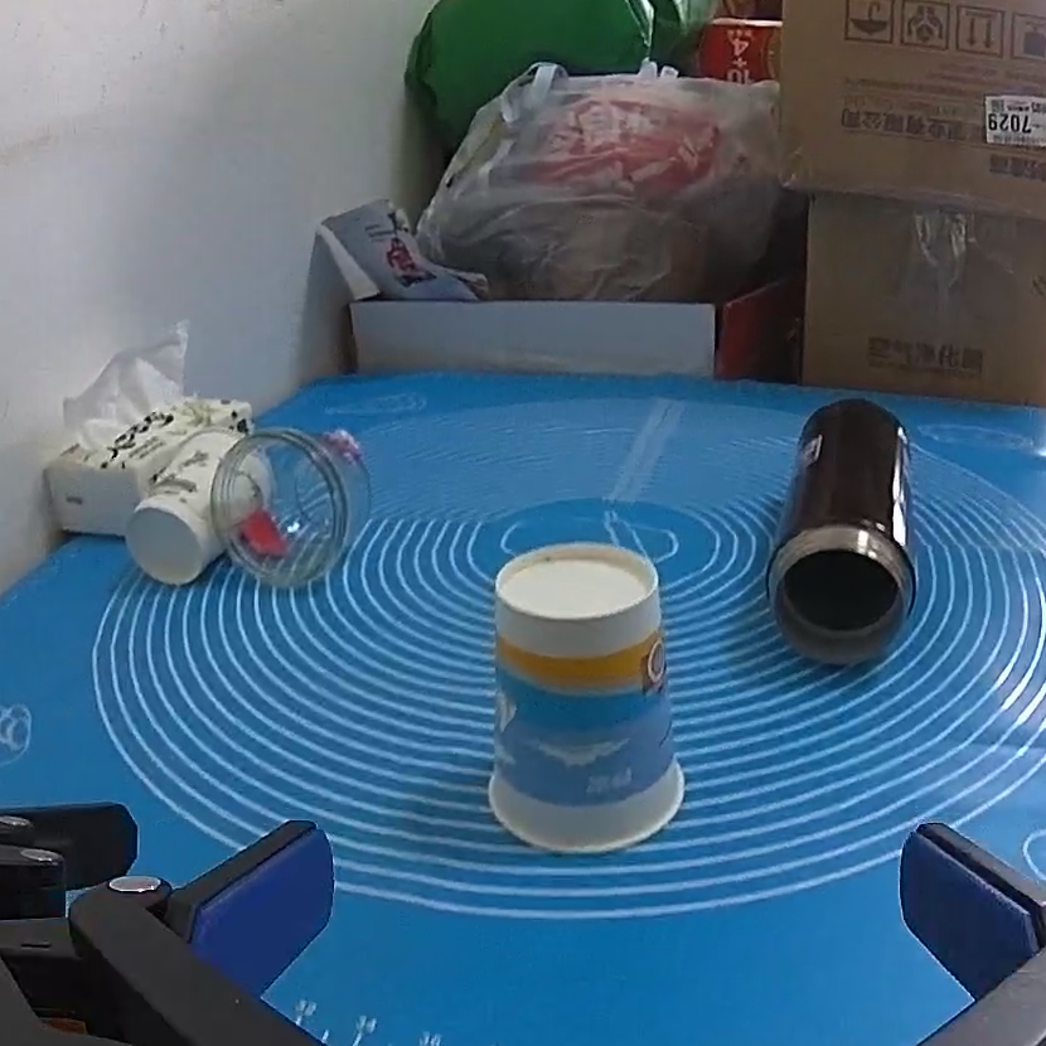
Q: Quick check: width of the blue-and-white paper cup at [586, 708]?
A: Roughly 5.6 cm
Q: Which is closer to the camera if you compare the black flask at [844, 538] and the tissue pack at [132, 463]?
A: The black flask
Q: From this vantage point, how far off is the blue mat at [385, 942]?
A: Roughly 27.1 cm
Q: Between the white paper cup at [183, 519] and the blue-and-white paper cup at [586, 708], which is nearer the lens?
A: The blue-and-white paper cup
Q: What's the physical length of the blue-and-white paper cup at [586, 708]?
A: Roughly 10.3 cm
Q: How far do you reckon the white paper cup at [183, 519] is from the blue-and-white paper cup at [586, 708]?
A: Roughly 29.2 cm
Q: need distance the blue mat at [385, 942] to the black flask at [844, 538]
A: Roughly 23.6 cm
